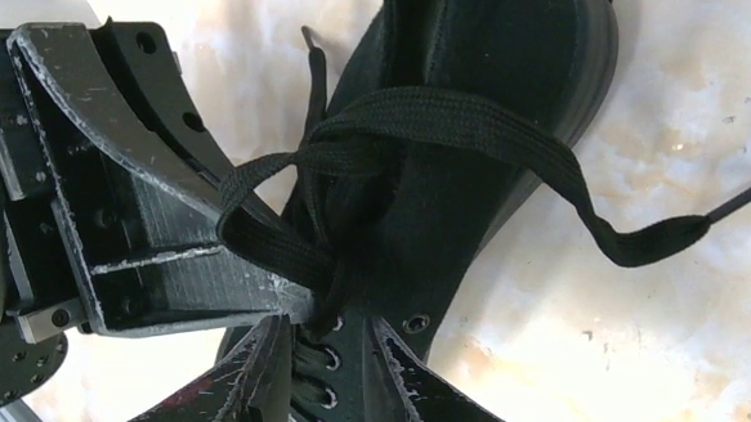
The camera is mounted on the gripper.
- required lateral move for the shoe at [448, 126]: right
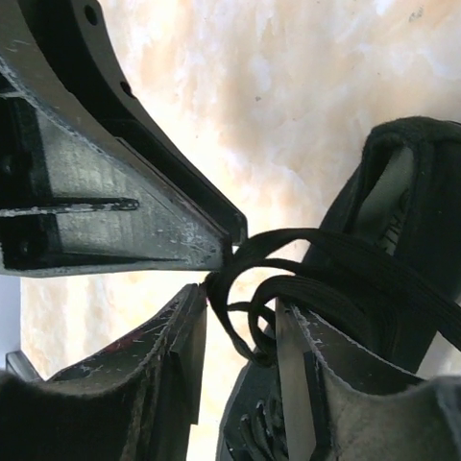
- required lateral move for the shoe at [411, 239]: right
